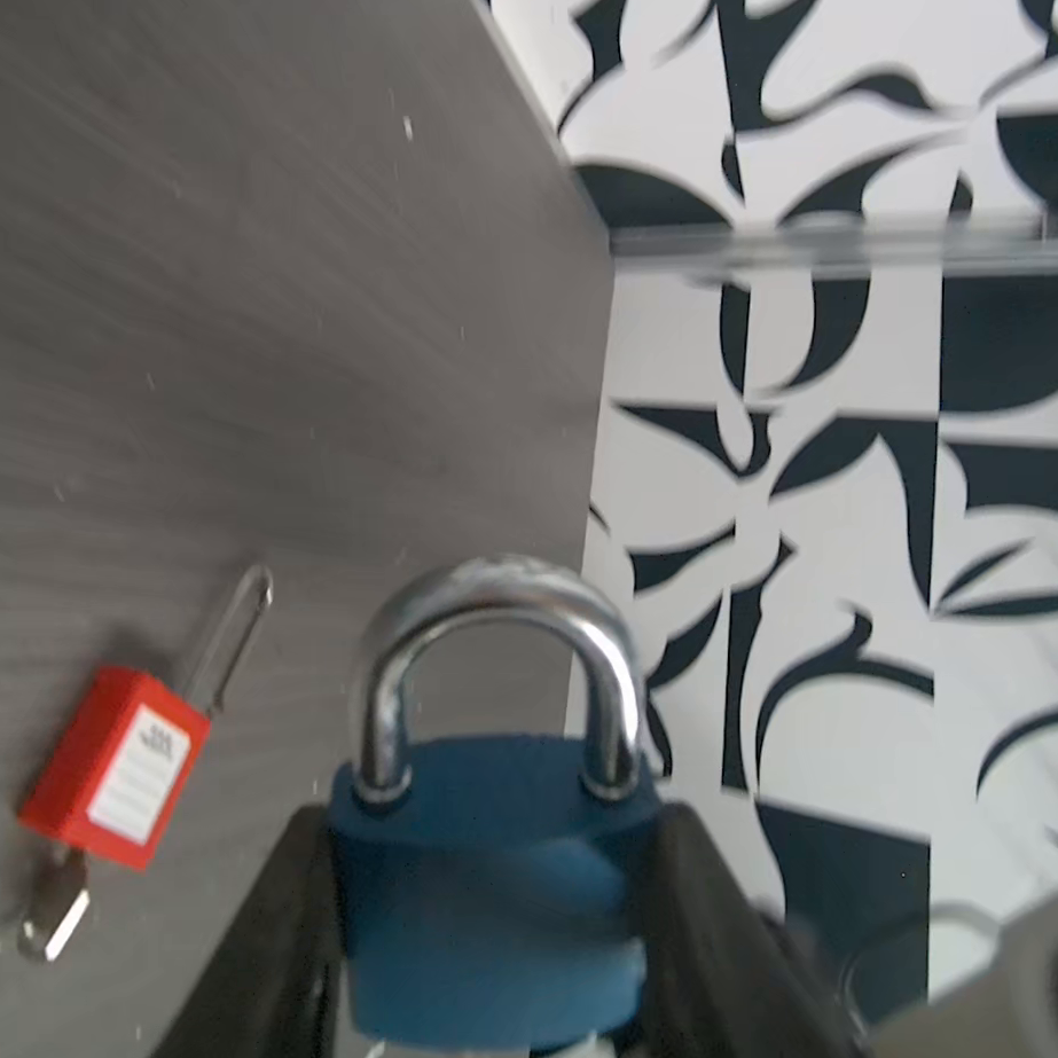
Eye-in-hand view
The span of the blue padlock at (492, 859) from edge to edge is 0.037 m.
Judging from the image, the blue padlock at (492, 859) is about 0.052 m long.
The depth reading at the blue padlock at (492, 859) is 0.081 m.
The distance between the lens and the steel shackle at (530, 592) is 0.076 m.
